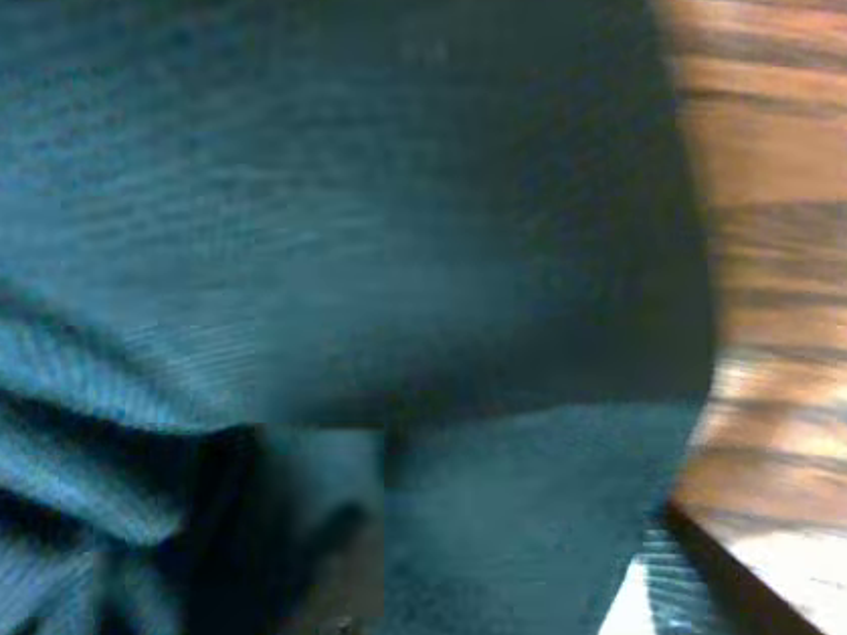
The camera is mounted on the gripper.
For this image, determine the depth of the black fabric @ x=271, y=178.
Roughly 6.7 cm from the viewpoint.
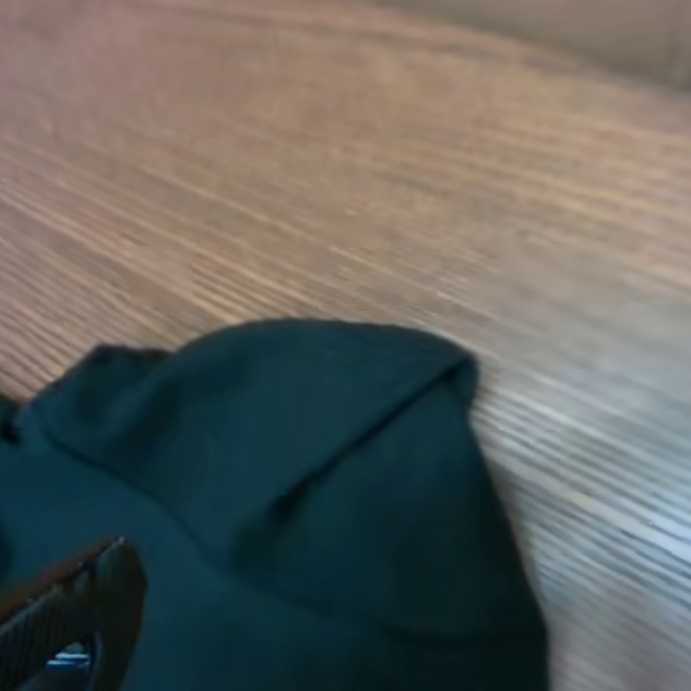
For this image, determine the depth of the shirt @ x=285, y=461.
Roughly 19.9 cm from the viewpoint.
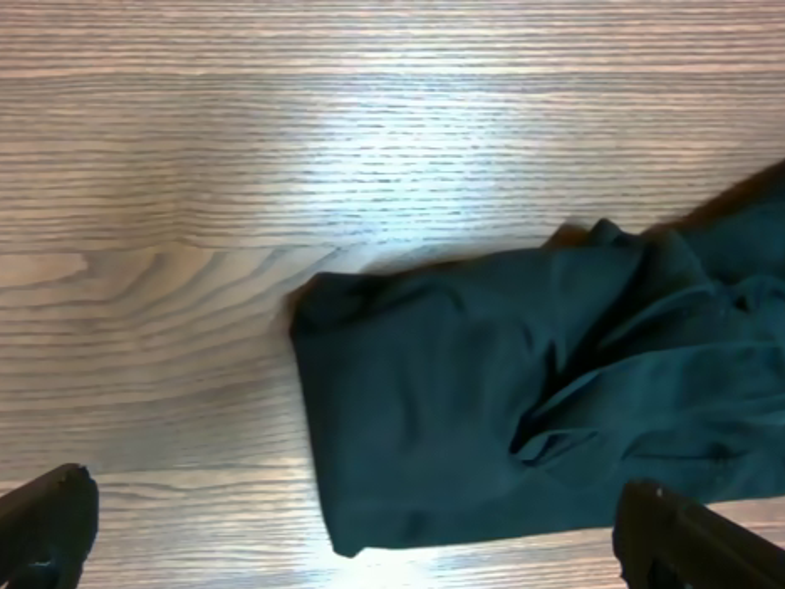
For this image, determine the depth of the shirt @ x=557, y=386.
Roughly 30.9 cm from the viewpoint.
